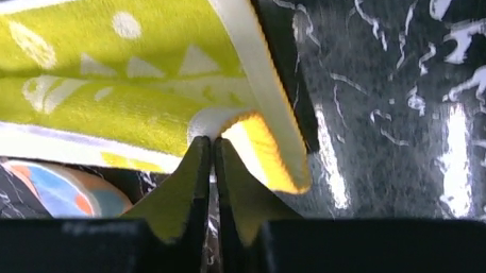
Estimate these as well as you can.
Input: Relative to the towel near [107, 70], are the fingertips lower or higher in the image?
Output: lower
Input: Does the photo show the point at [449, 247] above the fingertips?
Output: no
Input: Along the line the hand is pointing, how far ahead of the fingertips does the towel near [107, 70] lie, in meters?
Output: 0.071 meters
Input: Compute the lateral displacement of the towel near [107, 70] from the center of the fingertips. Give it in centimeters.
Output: left 5.7 centimeters
